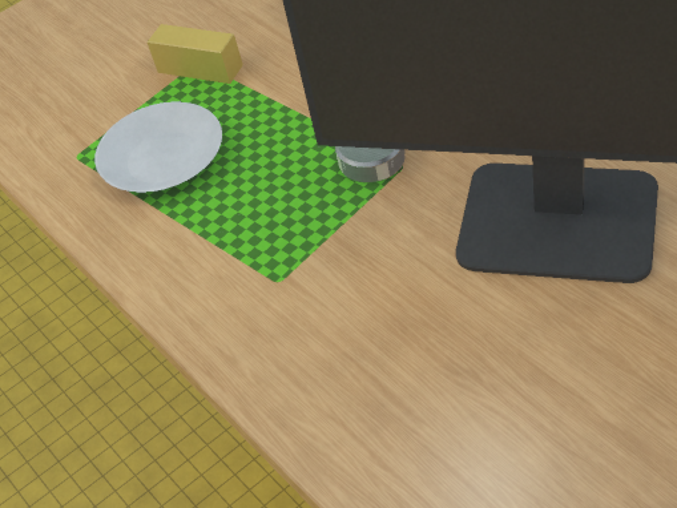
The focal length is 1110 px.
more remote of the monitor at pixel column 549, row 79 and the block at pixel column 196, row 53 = the block
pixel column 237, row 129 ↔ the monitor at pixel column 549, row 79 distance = 0.50 m
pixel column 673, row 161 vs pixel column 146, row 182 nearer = pixel column 673, row 161
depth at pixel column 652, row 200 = 1.27 m
